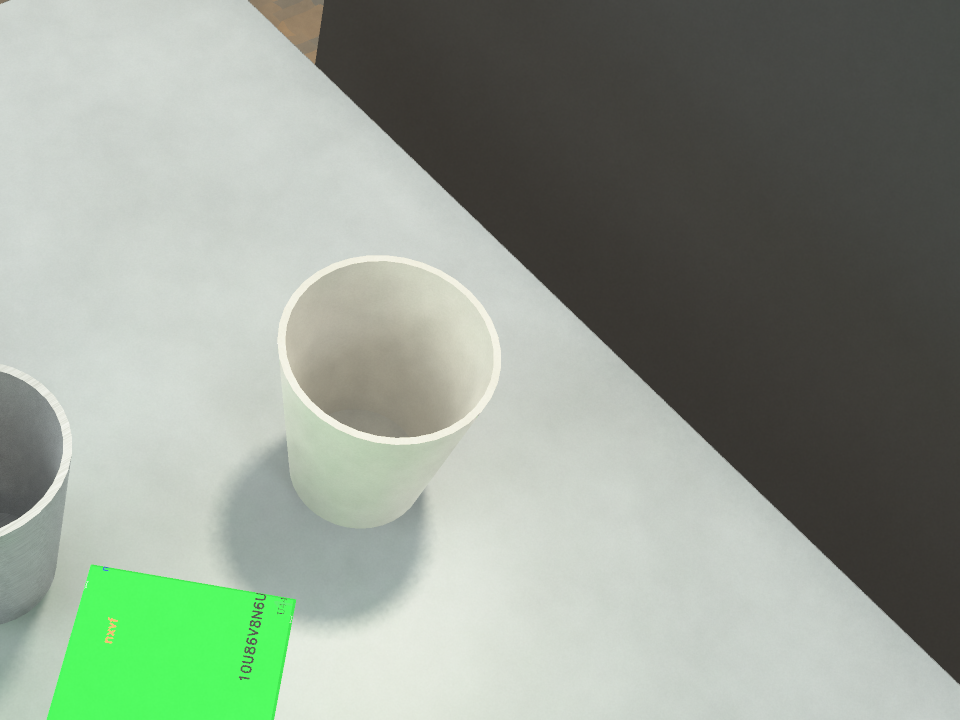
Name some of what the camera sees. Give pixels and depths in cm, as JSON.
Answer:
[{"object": "cup", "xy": [380, 380], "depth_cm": 58.7}]

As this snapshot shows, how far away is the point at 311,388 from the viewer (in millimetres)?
571

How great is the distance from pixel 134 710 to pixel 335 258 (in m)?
0.339

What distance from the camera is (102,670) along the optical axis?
1.151 feet

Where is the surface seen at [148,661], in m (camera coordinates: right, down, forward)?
(-0.091, 0.083, 0.355)

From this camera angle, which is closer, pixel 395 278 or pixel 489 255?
pixel 395 278

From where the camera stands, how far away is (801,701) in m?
0.575

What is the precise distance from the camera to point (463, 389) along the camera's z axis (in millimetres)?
546

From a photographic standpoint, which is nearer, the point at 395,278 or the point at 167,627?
the point at 167,627

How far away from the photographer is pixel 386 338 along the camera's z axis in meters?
0.566

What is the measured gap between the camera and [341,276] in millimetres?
528

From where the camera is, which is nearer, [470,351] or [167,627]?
[167,627]

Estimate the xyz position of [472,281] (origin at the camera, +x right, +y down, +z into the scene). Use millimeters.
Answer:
(-4, -40, 663)

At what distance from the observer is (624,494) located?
2.013 feet

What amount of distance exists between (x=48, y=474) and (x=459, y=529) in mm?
183

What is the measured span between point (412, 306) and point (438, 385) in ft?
0.132

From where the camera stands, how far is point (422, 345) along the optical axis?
1.845 ft

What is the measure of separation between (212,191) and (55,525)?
0.236m
